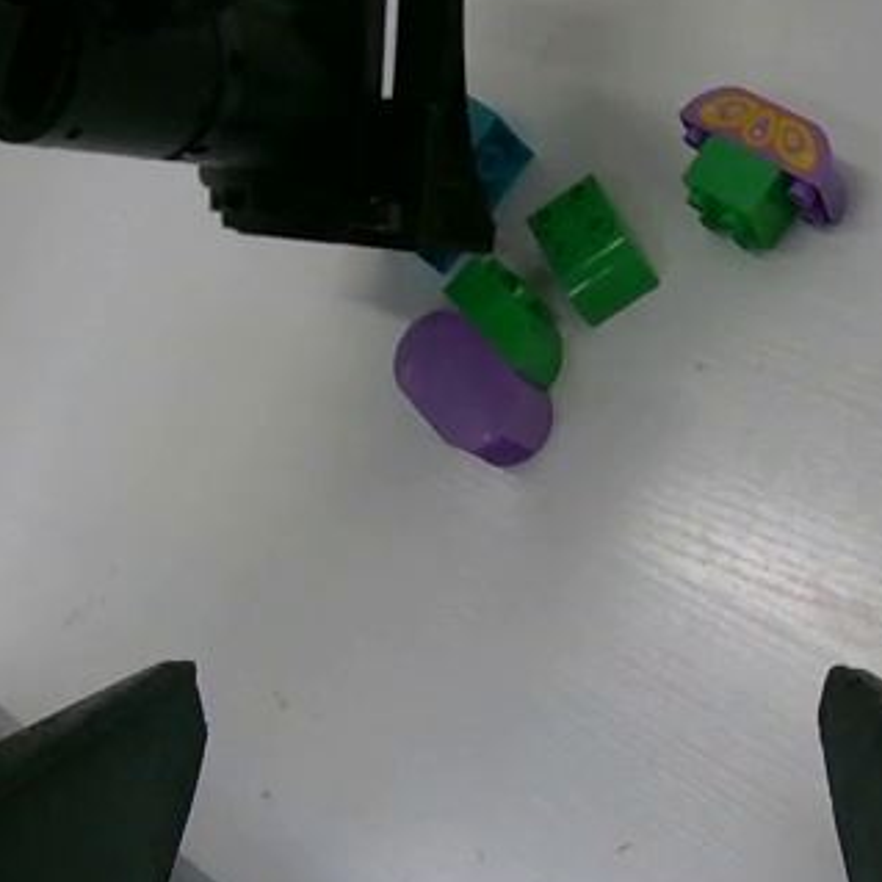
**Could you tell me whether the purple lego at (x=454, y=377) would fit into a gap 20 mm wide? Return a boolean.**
False

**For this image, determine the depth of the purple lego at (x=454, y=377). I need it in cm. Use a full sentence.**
The range from the camera to the purple lego at (x=454, y=377) is 41.2 cm.

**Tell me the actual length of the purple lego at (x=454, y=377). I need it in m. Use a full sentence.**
The true length of the purple lego at (x=454, y=377), not its pixel size, is 0.068 m.

